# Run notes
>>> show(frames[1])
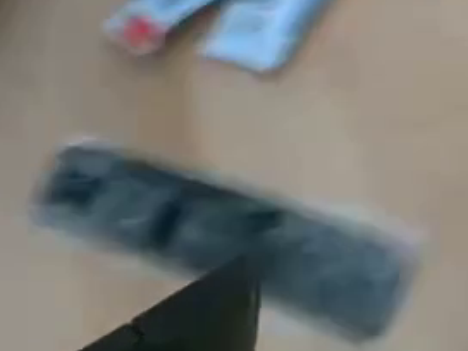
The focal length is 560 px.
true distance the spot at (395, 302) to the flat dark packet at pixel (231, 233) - 2 inches.
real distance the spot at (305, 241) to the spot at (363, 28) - 3 inches.
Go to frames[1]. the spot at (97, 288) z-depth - 7 inches.
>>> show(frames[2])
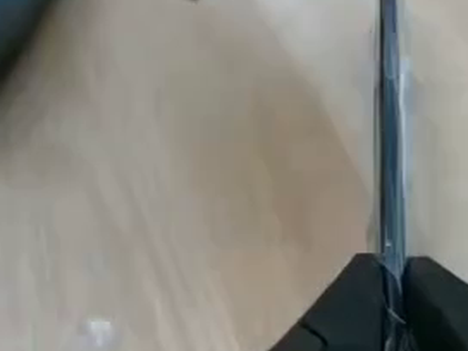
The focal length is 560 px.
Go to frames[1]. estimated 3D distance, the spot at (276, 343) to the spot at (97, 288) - 2 inches.
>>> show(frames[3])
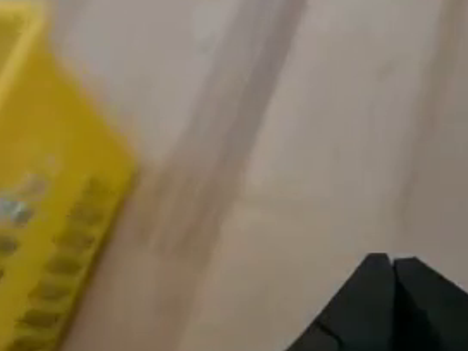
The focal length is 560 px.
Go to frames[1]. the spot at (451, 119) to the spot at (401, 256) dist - 2 inches.
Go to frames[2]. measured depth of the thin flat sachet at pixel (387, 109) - 6 inches.
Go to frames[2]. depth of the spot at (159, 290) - 6 inches.
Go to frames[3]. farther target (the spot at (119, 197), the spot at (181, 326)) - The spot at (119, 197).
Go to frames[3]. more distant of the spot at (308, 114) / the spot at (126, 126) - The spot at (126, 126).
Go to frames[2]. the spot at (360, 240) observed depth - 5 inches.
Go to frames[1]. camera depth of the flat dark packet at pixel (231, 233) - 6 inches.
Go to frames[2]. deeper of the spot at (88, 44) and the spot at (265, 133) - The spot at (88, 44).
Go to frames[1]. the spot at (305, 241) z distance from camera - 6 inches.
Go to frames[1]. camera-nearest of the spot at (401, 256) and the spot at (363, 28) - The spot at (401, 256).
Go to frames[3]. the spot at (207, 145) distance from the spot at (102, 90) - 2 inches.
